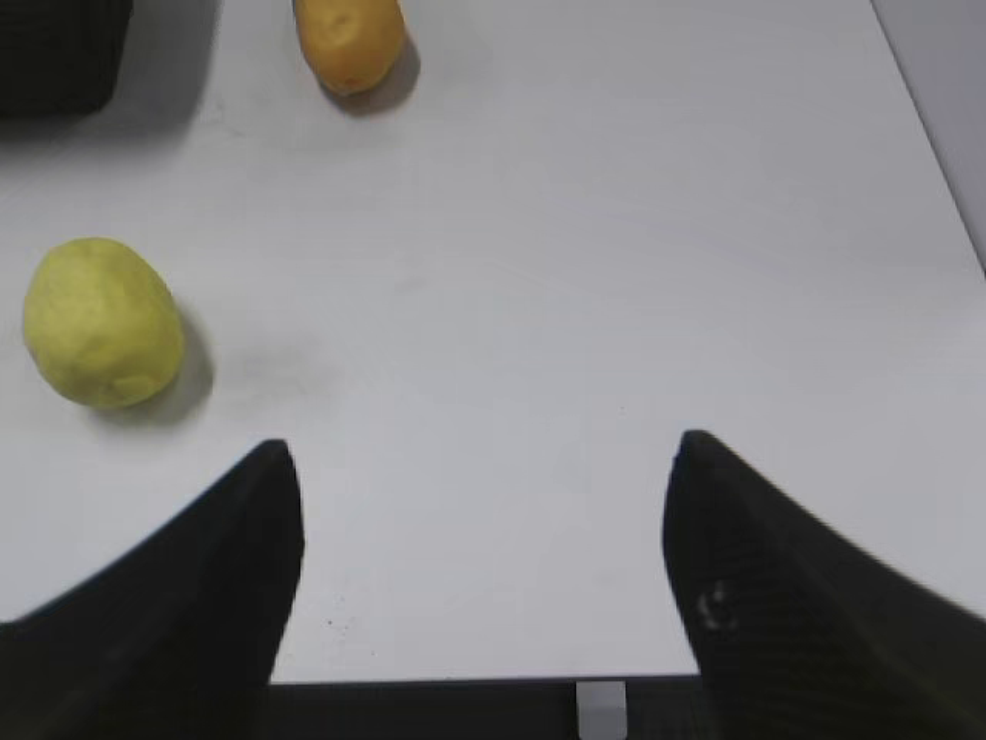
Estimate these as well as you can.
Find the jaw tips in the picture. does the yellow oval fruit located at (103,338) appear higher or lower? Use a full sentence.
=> In the picture, the yellow oval fruit located at (103,338) appears higher than the jaw tips.
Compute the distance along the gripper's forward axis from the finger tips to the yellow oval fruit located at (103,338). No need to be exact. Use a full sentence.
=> The along-axis distance from the fingertips to the yellow oval fruit located at (103,338) works out to 20 centimeters.
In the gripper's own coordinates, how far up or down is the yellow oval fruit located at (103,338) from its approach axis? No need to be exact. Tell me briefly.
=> Move the gripper 6 centimeters down.
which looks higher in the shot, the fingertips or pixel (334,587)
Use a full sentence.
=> The fingertips are higher in the shot.
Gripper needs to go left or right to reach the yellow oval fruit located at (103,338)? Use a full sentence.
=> To bring the tool in line with the yellow oval fruit located at (103,338), nudge it left.
